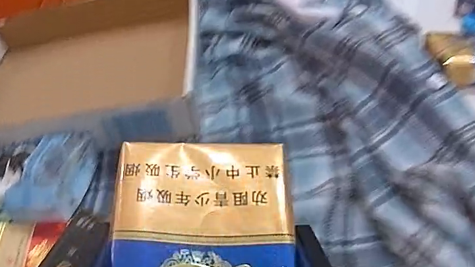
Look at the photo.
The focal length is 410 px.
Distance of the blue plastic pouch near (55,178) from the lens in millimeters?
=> 240
